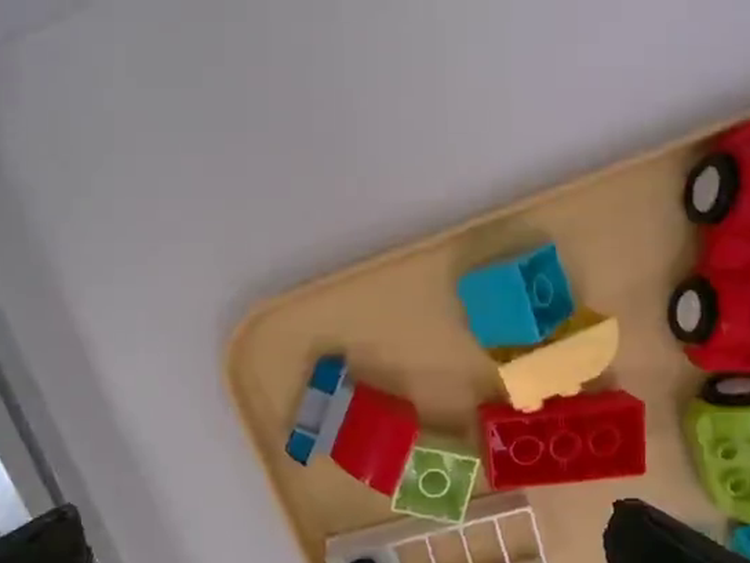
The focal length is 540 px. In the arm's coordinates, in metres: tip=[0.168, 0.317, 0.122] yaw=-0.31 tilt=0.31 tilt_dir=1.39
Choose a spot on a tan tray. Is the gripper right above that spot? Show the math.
Tan tray: at (388, 311)
Where the gripper would land: (361, 360)
Error right in the picture ≈ 0.013 m
Error up in the picture ≈ 0.023 m
Picture right, in the arm's axes = (cos(yaw), sin(yaw)) = (cos(-0.31), sin(-0.31)) = (0.952, -0.305)
Picture up, in the arm's axes = (-sin(yaw), cos(yaw)) = (0.305, 0.952)
Move = error right * picture right + error up * picture up = 0.013 * (0.952, -0.305) + 0.023 * (0.305, 0.952) = (0.019, 0.018) m
Target = tip + move = (0.168, 0.317) + (0.019, 0.018) = (0.187, 0.335) m
Length of the move = sqrt(0.019^2 + 0.018^2) = 0.026 m
Lined up (within 0.02 m)? 0.026 >= 0.02, so no
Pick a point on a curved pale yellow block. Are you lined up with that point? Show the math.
Curved pale yellow block: at (575, 355)
Where the gripper would land: (361, 360)
Error right in the picture ≈ 0.085 m
Error up in the picture ≈ 0.008 m
Picture right, in the arm's axes = (cos(yaw), sin(yaw)) = (cos(-0.31), sin(-0.31)) = (0.952, -0.305)
Picture up, in the arm's axes = (-sin(yaw), cos(yaw)) = (0.305, 0.952)
Move = error right * picture right + error up * picture up = 0.085 * (0.952, -0.305) + 0.008 * (0.305, 0.952) = (0.083, -0.018) m
Target = tip + move = (0.168, 0.317) + (0.083, -0.018) = (0.251, 0.299) m
Length of the move = sqrt(0.083^2 + (-0.018)^2) = 0.085 m
Lined up (within 0.02 m)? 0.085 >= 0.02, so no
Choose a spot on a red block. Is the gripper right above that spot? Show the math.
Red block: at (588, 435)
Where the gripper would land: (361, 360)
Error right in the picture ≈ 0.097 m
Error up in the picture ≈ -0.029 m
Picture right, in the arm's axes = (cos(yaw), sin(yaw)) = (cos(-0.31), sin(-0.31)) = (0.952, -0.305)
Picture up, in the arm's axes = (-sin(yaw), cos(yaw)) = (0.305, 0.952)
Move = error right * picture right + error up * picture up = 0.097 * (0.952, -0.305) + (-0.029) * (0.305, 0.952) = (0.083, -0.057) m
Target = tip + move = (0.168, 0.317) + (0.083, -0.057) = (0.251, 0.260) m
Length of the move = sqrt(0.083^2 + (-0.057)^2) = 0.101 m
Lined up (within 0.02 m)? 0.101 >= 0.02, so no
